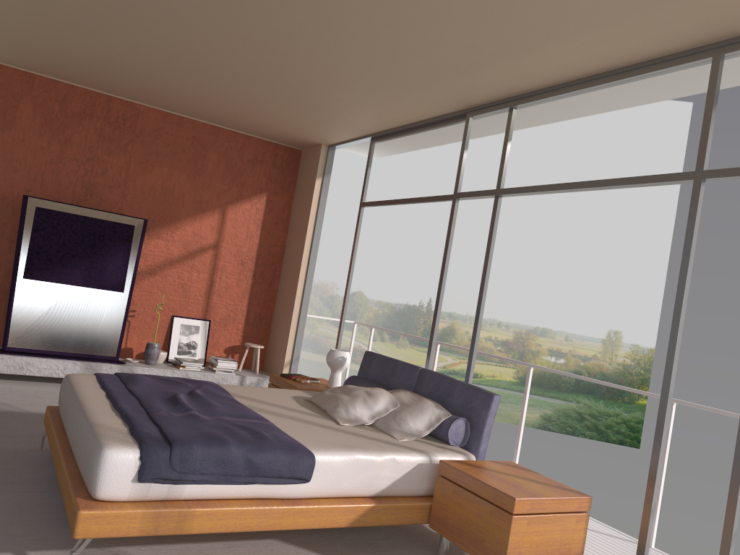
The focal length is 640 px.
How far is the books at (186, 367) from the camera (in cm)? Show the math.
Endpoints: (173, 365), (202, 367)
Actual size ≈ 34.2 cm
Size in pixels = √((202 - 173)² + (367 - 365)²) = 29 px
Depth = focal length · actual size / size in pixels = 640 · 34.2 / 29 = 754.8 cm
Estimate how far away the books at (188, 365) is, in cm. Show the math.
Endpoints: (172, 363), (204, 367)
Actual size ≈ 36.8 cm
Size in pixels = √((204 - 172)² + (367 - 363)²) = 32 px
Depth = focal length · actual size / size in pixels = 640 · 36.8 / 32 = 736.0 cm
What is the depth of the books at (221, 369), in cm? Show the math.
Endpoints: (210, 367), (236, 370)
Actual size ≈ 30.6 cm
Size in pixels = √((236 - 210)² + (370 - 367)²) = 26 px
Depth = focal length · actual size / size in pixels = 640 · 30.6 / 26 = 753.2 cm
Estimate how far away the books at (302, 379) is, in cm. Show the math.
Endpoints: (281, 373), (319, 383)
Actual size ≈ 36.4 cm
Size in pixels = √((319 - 281)² + (383 - 373)²) = 39 px
Depth = focal length · actual size / size in pixels = 640 · 36.4 / 39 = 597.3 cm
